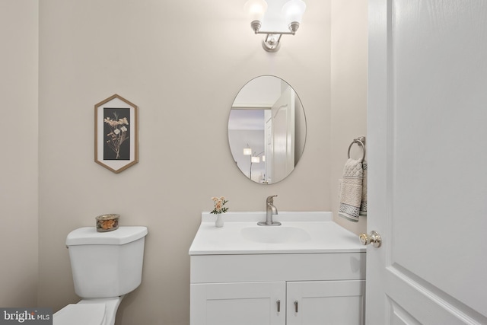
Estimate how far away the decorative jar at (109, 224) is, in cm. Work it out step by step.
Opposite edges: (95, 222), (119, 222)
True span ≈ 14.0 cm
Span in the image = 119 − 95 = 24 px
Focal length ≈ 220 px
Depth = focal length × true span ÷ span in the image = 220 × 14.0 ÷ 24 = 128.3 cm
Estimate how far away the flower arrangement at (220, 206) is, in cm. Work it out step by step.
Opposite edges: (210, 211), (227, 211)
True span ≈ 10.2 cm
Span in the image = 227 − 210 = 17 px
Depth = focal length × true span ÷ span in the image = 220 × 10.2 ÷ 17 = 132.0 cm
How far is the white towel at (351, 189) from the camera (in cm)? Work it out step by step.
Opposite edges: (354, 159), (348, 220)
True span ≈ 30.8 cm
Span in the image = √((354 − 348)² + (220 − 159)²) = 61 px
Depth = focal length × true span ÷ span in the image = 220 × 30.8 ÷ 61 = 111.1 cm
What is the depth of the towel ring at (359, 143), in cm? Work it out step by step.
Opposite edges: (362, 136), (362, 162)
True span ≈ 13.4 cm
Span in the image = 162 − 136 = 26 px
Depth = focal length × true span ÷ span in the image = 220 × 13.4 ÷ 26 = 113.4 cm
